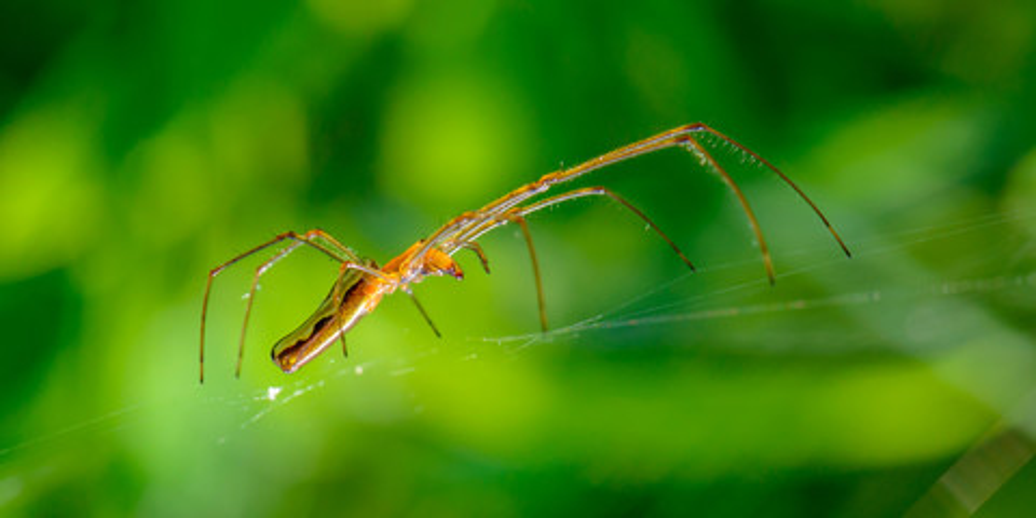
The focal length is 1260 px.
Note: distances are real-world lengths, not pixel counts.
dist the spot at 952,11 to the spot at 689,219: 0.03 m.
distance camera to the spider at pixel 452,240: 0.08 m.
depth of the spot at 642,249: 0.09 m.
viewer distance to the spot at 689,219: 0.09 m.
